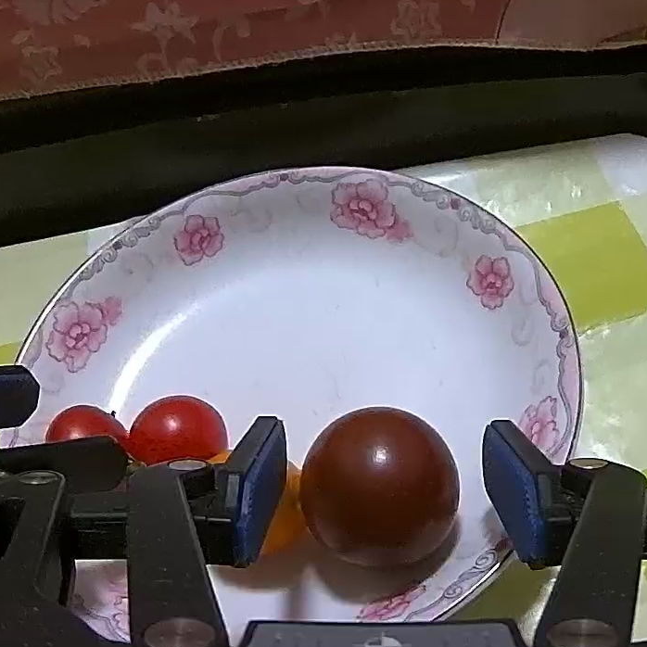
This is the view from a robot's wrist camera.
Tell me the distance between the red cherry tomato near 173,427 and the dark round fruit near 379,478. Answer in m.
around 0.066 m
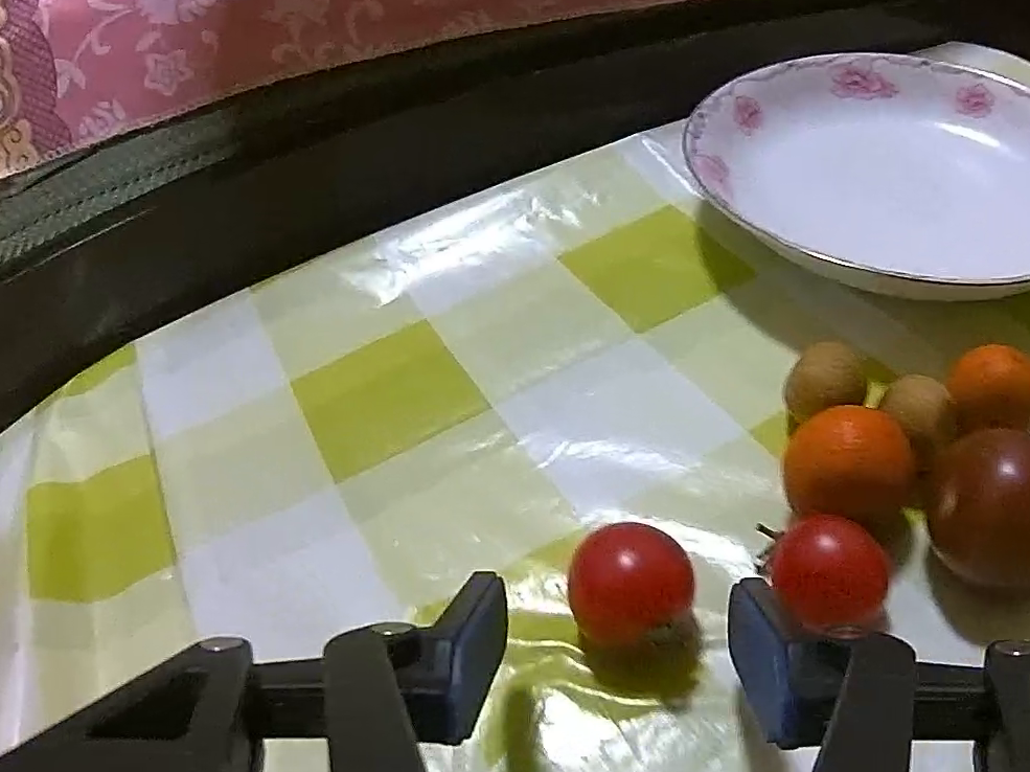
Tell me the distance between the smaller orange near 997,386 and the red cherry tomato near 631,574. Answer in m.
around 0.116 m
